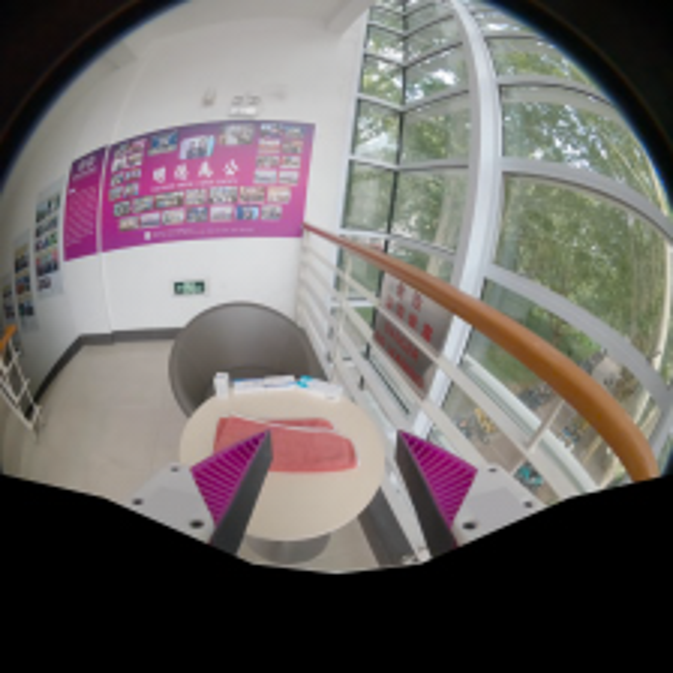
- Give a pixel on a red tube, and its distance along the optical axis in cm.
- There isn't a red tube in this view.
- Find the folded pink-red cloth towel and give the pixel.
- (298, 443)
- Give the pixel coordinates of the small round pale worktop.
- (304, 503)
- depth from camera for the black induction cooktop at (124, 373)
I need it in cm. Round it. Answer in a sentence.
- No black induction cooktop in view, so I can't say.
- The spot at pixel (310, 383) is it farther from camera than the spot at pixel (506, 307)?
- No.
